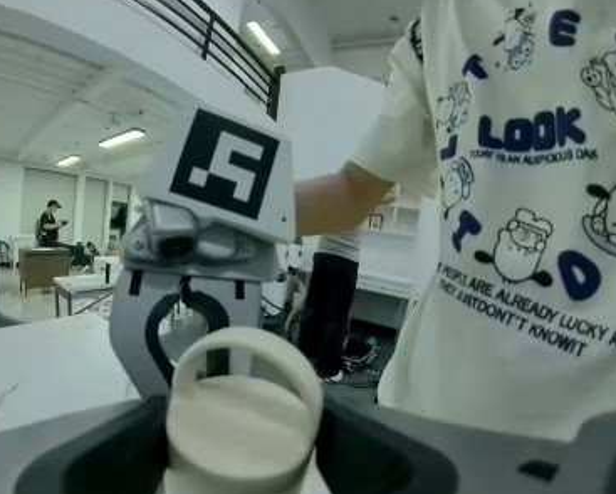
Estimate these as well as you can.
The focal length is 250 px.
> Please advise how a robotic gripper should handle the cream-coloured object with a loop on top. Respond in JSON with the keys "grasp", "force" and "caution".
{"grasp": "Close the jaws evenly on opposite sides of the rounded body, or hold it by the loop", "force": "Moderate, only enough to prevent slipping", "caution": "Keep it upright in case it has contents, and avoid twisting the loop"}
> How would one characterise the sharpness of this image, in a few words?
Somewhat soft, with slight blur.
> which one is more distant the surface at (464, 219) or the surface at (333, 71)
I'd go with the surface at (333, 71).
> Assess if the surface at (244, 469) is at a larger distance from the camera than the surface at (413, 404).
No.
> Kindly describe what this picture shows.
In a bright indoor workspace, a cream-coloured object with a loop on top is positioned between dark gripper fingers, with a device bearing a black-and-white square marker behind it and a person in a printed white T-shirt standing close by on the right.
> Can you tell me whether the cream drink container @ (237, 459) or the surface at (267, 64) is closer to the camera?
Closer: the cream drink container @ (237, 459)
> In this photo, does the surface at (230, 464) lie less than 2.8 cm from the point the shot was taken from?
No.
